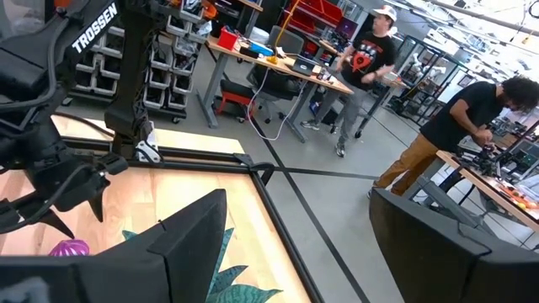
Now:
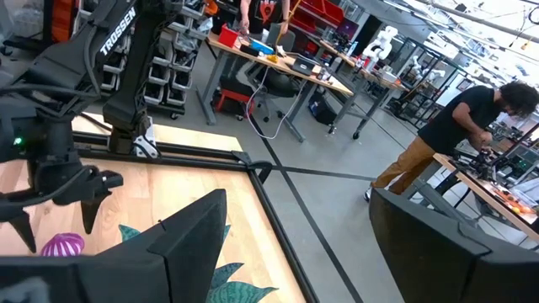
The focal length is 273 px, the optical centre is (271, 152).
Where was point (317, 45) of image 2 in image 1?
[316, 45]
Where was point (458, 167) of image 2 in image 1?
[462, 164]
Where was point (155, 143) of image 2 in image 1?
[157, 148]
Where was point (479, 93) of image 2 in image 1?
[480, 89]
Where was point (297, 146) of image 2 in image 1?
[299, 146]
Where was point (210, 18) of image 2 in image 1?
[209, 22]
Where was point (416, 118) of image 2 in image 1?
[418, 115]
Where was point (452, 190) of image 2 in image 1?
[456, 187]
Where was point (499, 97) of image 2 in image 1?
[501, 92]
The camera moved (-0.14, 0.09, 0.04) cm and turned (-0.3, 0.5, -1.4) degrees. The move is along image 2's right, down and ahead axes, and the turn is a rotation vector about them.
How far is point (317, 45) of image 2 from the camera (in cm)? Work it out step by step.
In image 1: (316, 45)
Lens distortion: small
With the camera's turn undone = (316, 45) rotated by (0.3, -0.5, 1.4) degrees = (316, 45)
Parallax in x = 316 - 317 = -1 px, too small to triangulate
Estimated depth ~ 426.6 cm
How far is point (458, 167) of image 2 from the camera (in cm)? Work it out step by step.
In image 1: (462, 164)
Lens distortion: small
With the camera's turn undone = (462, 164) rotated by (0.3, -0.5, 1.4) degrees = (458, 167)
Parallax in x = 458 - 458 = 0 px, too small to triangulate
Estimated depth ~ 227.0 cm
